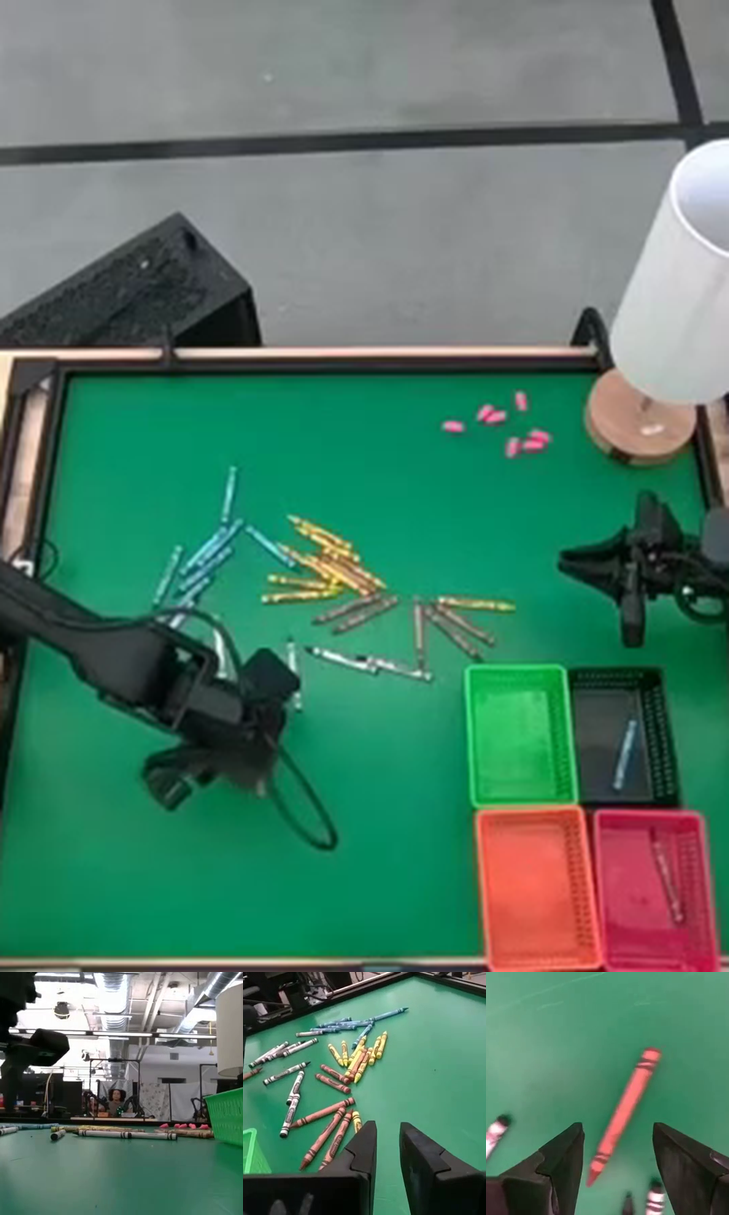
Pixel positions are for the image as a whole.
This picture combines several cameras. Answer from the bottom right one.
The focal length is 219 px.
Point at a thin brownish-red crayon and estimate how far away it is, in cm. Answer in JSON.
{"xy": [624, 1110], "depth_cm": 14.0}
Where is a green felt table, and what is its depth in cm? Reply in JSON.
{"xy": [717, 1012], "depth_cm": 14.1}
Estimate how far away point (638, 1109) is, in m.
0.148
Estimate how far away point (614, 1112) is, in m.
0.149
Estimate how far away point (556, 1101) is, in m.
0.151
